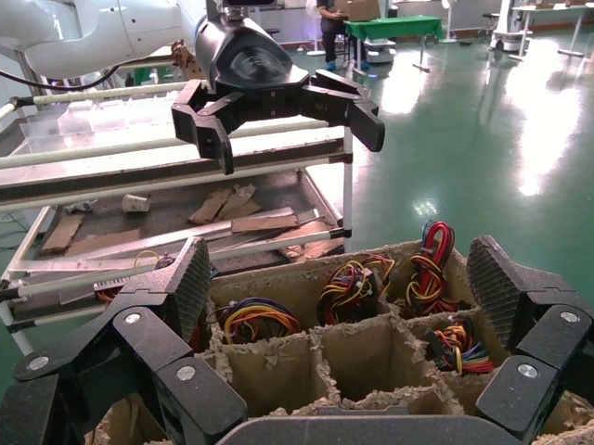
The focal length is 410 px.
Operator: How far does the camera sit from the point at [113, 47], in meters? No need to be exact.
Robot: Approximately 0.55 m.
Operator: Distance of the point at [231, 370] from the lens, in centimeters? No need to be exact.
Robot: Approximately 40 cm.
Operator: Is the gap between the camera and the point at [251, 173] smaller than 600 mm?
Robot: No.
